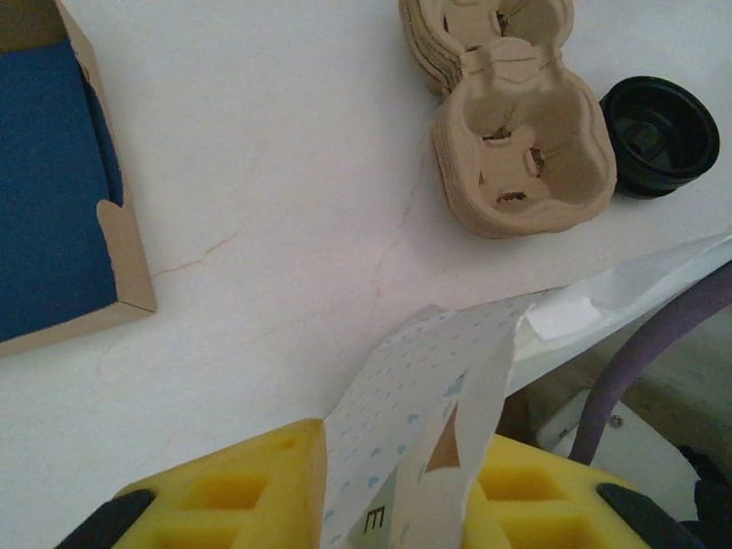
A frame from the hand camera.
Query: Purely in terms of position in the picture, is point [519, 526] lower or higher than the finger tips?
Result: Lower.
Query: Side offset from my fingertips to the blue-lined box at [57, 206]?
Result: 208 mm to the left.
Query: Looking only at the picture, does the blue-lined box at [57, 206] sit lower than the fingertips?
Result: No.
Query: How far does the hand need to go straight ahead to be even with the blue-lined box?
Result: 214 mm.
